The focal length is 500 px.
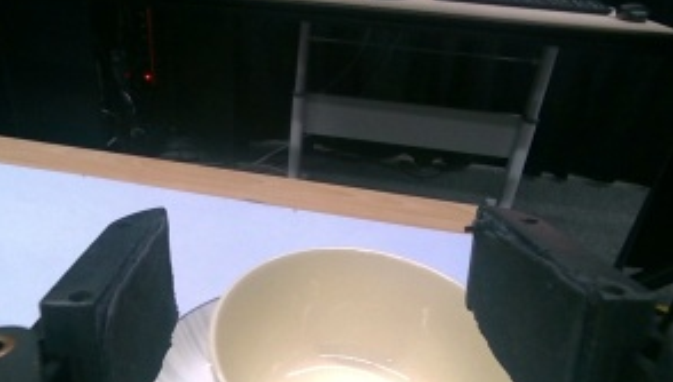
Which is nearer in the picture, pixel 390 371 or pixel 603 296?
pixel 603 296

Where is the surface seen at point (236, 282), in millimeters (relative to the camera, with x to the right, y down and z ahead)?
(-42, 39, 205)

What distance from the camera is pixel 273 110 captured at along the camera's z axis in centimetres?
185.3

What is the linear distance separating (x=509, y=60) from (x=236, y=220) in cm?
142.0

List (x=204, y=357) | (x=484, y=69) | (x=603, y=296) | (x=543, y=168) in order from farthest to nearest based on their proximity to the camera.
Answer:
(x=543, y=168)
(x=484, y=69)
(x=204, y=357)
(x=603, y=296)

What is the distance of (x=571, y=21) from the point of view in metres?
1.134

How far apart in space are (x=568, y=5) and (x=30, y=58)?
4.919 ft

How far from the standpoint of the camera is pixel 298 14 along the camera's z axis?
1098 mm

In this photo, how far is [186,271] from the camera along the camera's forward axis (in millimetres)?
338

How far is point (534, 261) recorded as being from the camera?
0.081 meters

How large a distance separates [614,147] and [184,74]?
59.08 inches

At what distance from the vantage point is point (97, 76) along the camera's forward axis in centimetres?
150.0

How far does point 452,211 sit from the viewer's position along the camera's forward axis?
0.502 meters

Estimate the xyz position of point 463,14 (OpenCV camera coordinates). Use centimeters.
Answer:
(26.4, -37.2, 110.4)

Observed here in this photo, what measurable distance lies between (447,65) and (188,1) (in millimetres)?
882

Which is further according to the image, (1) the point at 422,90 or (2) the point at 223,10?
(1) the point at 422,90

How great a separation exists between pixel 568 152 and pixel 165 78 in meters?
1.470

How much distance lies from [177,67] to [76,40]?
0.401 meters

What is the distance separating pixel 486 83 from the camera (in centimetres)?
165.7

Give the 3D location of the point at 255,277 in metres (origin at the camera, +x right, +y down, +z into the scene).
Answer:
(-0.036, 0.039, 0.216)

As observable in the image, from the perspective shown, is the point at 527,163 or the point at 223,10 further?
the point at 527,163

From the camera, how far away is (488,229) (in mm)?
95

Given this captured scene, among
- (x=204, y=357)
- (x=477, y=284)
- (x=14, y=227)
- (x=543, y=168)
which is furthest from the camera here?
(x=543, y=168)
